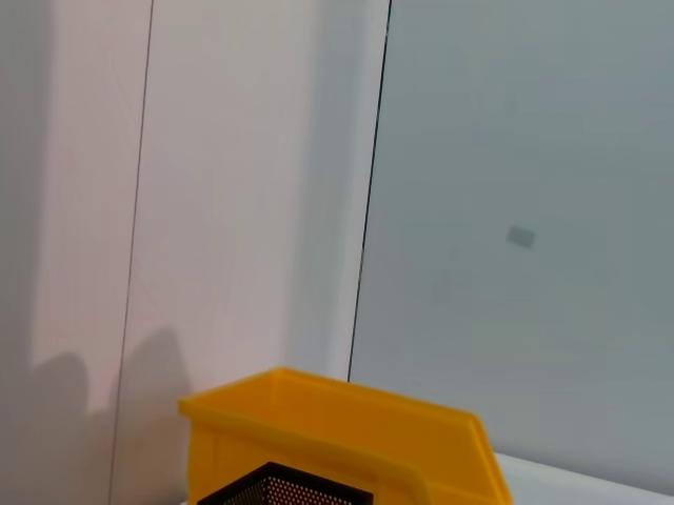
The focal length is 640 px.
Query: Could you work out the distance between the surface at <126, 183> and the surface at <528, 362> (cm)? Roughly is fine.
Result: ~51 cm
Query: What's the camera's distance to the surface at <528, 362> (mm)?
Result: ~758 mm
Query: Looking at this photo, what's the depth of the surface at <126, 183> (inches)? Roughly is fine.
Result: ~19 in
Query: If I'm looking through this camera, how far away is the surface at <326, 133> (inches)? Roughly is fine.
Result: ~29 in
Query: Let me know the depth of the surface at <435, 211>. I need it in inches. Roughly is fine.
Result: ~31 in
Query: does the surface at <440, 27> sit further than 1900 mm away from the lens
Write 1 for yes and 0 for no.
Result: 0
